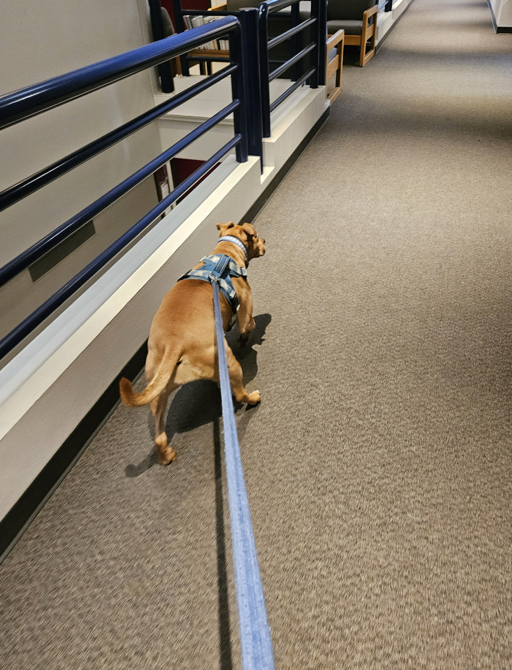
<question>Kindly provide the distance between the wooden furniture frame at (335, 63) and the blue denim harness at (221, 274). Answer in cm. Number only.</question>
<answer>277</answer>
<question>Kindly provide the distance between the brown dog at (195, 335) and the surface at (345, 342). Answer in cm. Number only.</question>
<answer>64</answer>
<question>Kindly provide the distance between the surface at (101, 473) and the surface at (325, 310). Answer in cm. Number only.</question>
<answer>90</answer>
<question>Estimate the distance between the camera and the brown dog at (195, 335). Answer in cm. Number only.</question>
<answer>147</answer>
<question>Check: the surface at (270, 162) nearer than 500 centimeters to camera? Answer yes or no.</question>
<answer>Yes</answer>
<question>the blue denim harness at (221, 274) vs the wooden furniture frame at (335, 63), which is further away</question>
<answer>wooden furniture frame</answer>
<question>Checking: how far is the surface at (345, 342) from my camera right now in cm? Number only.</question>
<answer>195</answer>
